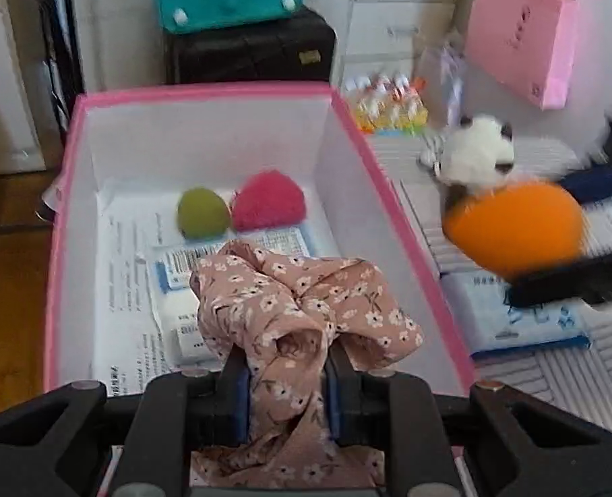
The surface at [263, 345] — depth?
approx. 0.125 m

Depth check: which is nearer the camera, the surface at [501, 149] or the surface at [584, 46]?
the surface at [501, 149]

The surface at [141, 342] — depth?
approx. 0.335 m

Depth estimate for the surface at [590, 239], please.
approx. 0.479 m

